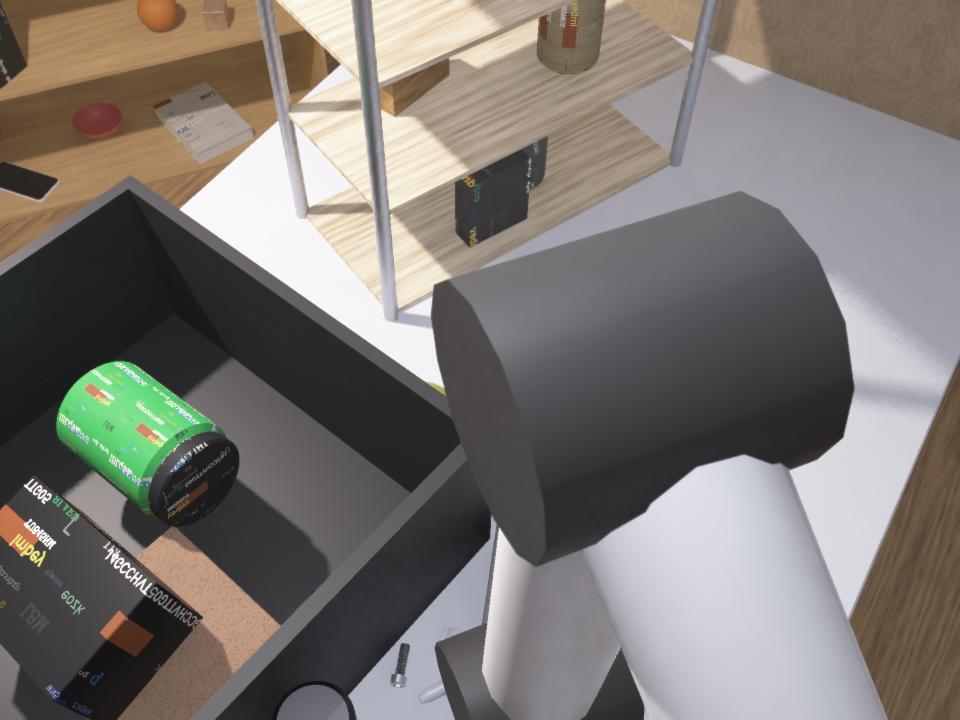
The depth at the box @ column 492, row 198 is 1004mm.
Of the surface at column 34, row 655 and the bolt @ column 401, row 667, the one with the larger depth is the bolt @ column 401, row 667.
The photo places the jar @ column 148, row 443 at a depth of 748mm.
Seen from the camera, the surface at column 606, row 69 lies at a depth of 999mm.
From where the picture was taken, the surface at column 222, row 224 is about 1064mm away.
